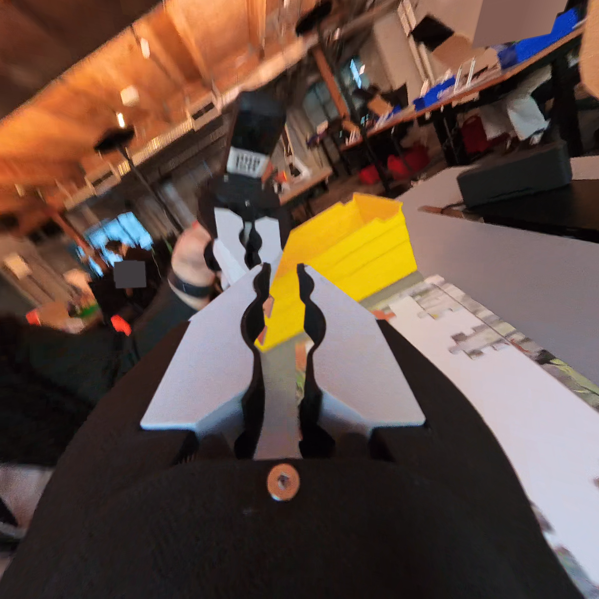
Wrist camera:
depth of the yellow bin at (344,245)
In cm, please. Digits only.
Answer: 36.7
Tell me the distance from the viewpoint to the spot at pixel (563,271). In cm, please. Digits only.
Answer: 27.4
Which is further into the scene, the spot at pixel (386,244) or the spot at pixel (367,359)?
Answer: spot at pixel (386,244)
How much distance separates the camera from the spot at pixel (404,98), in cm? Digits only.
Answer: 400.1
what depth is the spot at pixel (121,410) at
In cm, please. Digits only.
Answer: 6.6
